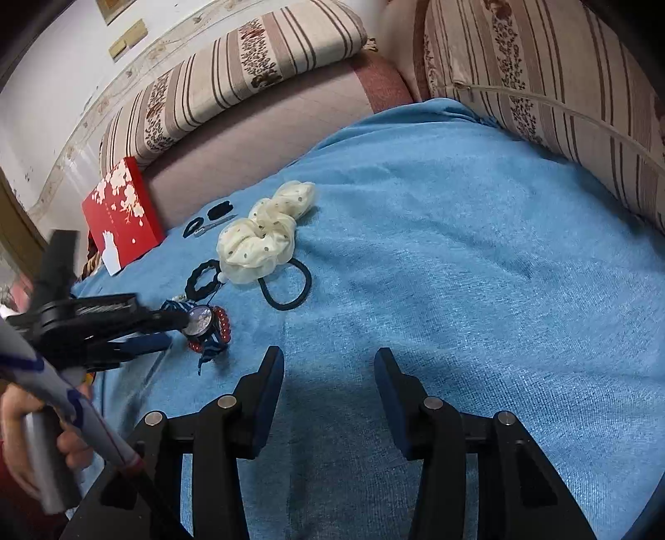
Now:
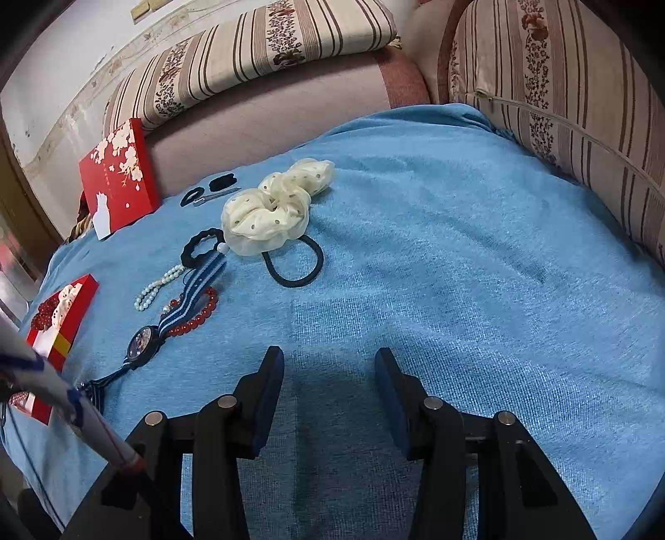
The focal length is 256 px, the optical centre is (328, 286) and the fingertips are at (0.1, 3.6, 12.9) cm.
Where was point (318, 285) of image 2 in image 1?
[307, 306]
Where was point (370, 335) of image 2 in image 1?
[355, 349]
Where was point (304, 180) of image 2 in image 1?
[286, 205]
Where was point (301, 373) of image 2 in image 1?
[293, 389]
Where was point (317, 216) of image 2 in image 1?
[303, 238]
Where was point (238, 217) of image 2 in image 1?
[231, 247]
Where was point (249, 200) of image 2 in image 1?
[240, 230]
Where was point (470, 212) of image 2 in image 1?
[455, 212]
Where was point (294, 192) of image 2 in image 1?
[277, 219]
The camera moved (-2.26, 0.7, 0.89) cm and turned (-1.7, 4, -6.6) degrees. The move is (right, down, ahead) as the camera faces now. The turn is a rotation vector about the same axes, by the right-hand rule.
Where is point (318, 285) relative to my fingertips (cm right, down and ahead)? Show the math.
In image 1: (307, 306)
Lens distortion: small
Corrected for the turn = (307, 306) rotated by (1.7, -4, 6.6) degrees = (287, 295)
Disparity in x = 287 − 318 = -31 px
Pixels from centre = 287 − 328 = -41 px
Depth = (focal length × move right − pixels from centre × move ahead) ÷ disparity = (256 × (-2.26) − (-41) × 0.89) ÷ (-31) = (-578.56 − (-36.49)) ÷ (-31) = -542.07 ÷ (-31) = 17.5 cm
Right of the camera = (x − centre x) × depth ÷ focal length = (318 − 328) × 17.5 ÷ 256 = -0.7 cm
Down from the camera = (y − centre y) × depth ÷ focal length = (285 − 286) × 17.5 ÷ 256 = -0.1 cm
From the fingertips = (right, down, depth) − fingertips = (-0.7, -0.1, 17.5) − (0.1, 3.6, 12.9) = (-0.8, -3.7, 4.6) cm
Is that point where the fingertips would close? no
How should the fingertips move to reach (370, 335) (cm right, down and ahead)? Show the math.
In image 1: (355, 349)
Lens distortion: small
Corrected for the turn = (355, 349) rotated by (1.7, -4, 6.6) degrees = (330, 342)
Disparity in x = 330 − 370 = -40 px
Pixels from centre = 330 − 328 = 2 px
Depth = (focal length × move right − pixels from centre × move ahead) ÷ disparity = (256 × (-2.26) − 2 × 0.89) ÷ (-40) = (-578.56 − 1.78) ÷ (-40) = -580.34 ÷ (-40) = 14.5 cm
Right of the camera = (x − centre x) × depth ÷ focal length = (370 − 328) × 14.5 ÷ 256 = 2.4 cm
Down from the camera = (y − centre y) × depth ÷ focal length = (335 − 286) × 14.5 ÷ 256 = 2.8 cm
From the fingertips = (right, down, depth) − fingertips = (2.4, 2.8, 14.5) − (0.1, 3.6, 12.9) = (2.3, -0.8, 1.6) cm
Is that point where the fingertips would close? no
